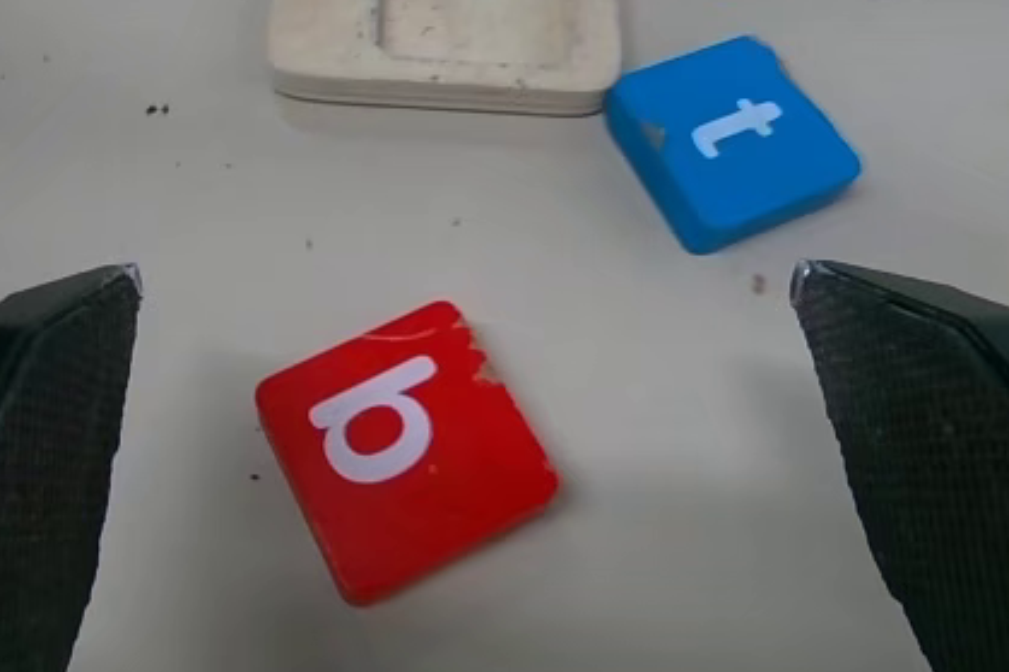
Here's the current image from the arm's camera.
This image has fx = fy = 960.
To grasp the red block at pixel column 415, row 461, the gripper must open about 3.0 cm.
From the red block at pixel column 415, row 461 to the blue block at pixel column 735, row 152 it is 6.8 cm.
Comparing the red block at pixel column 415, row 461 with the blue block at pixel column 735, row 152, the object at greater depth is the blue block.
